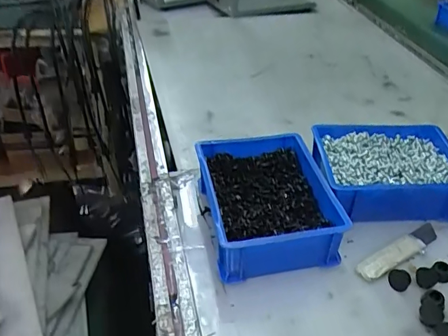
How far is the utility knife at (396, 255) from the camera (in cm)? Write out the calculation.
Opposite edges: (360, 275), (434, 230)
Physical size parallel to the image plane ≈ 10.7 cm
Apparent size = √((434 - 360)² + (275 - 230)²) = 87 px
Focal length ≈ 450 px
Depth = focal length × physical size / apparent size = 450 × 10.7 / 87 = 55.3 cm
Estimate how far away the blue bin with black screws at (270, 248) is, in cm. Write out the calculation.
Opposite edges: (264, 136), (286, 271)
Physical size parallel to the image plane ≈ 17.2 cm
Apparent size = √((286 - 264)² + (271 - 136)²) = 137 px
Depth = focal length × physical size / apparent size = 450 × 17.2 / 137 = 56.5 cm
